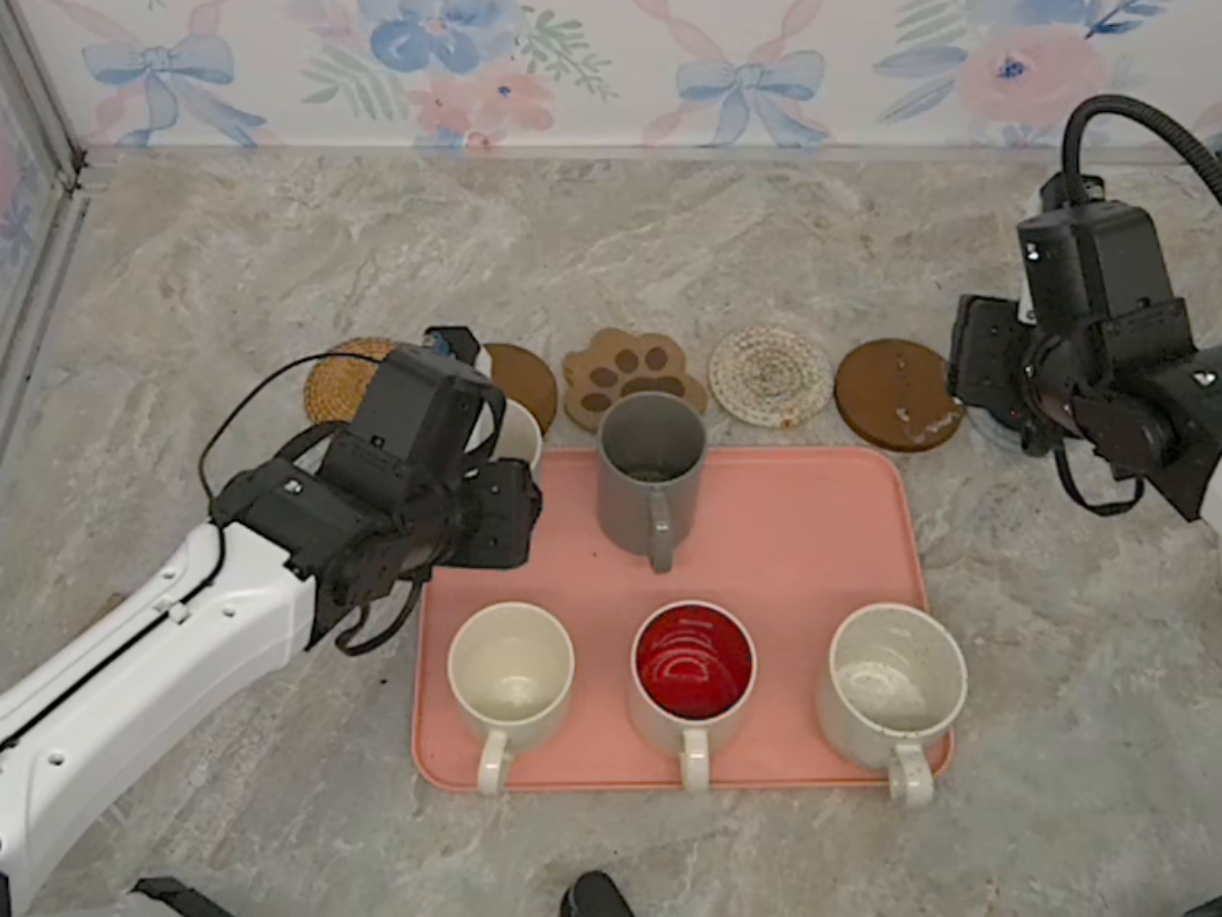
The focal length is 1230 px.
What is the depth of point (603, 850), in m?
0.825
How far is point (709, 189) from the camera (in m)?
1.209
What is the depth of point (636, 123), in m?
1.238
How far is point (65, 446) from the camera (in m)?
1.022
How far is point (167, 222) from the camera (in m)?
1.179
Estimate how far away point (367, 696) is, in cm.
89.0
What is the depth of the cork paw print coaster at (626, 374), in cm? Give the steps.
Opposite edges: (564, 389), (688, 358)
Real size ≈ 11.0 cm
Size in pixels = sqrt((688 - 564)^2 + (389 - 358)^2) = 128 px
Depth = focal length * real size / size in pixels = 1230 * 11.0 / 128 = 105.7 cm
